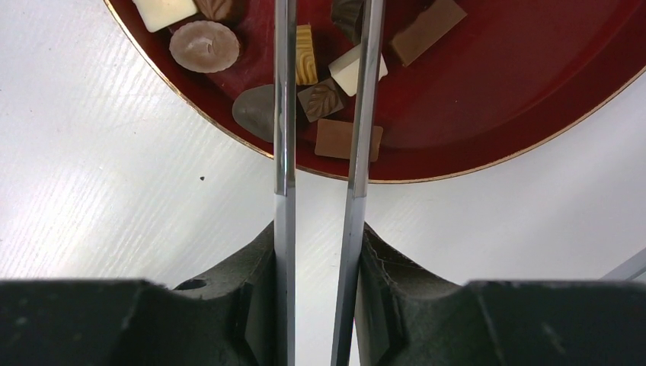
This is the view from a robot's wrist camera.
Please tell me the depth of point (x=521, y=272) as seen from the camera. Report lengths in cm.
24 cm
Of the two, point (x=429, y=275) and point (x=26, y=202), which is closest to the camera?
Point (x=429, y=275)
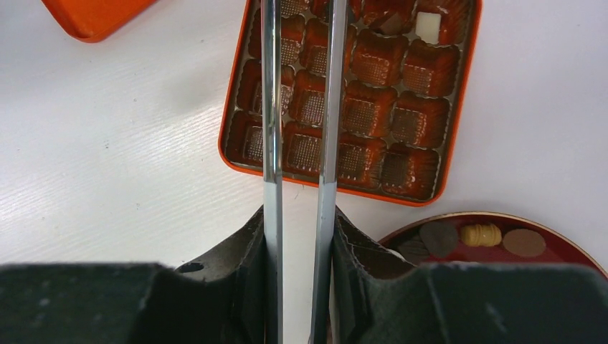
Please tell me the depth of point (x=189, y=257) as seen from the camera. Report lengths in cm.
30 cm
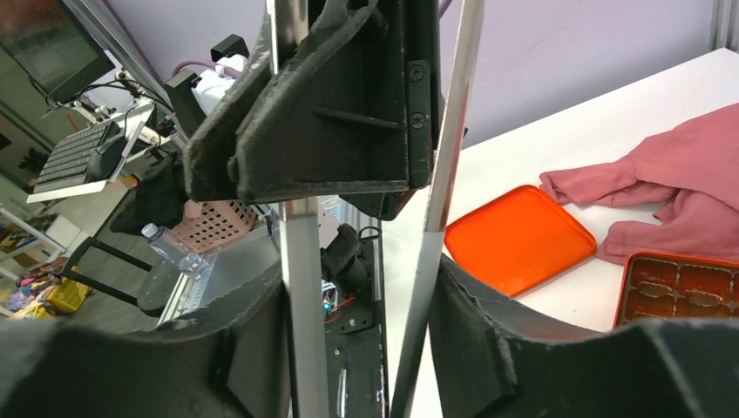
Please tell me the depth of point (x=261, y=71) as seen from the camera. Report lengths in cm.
10 cm
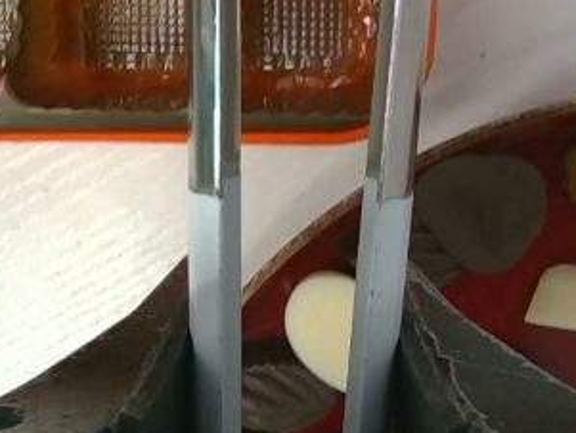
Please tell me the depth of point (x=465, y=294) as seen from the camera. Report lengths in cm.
23 cm
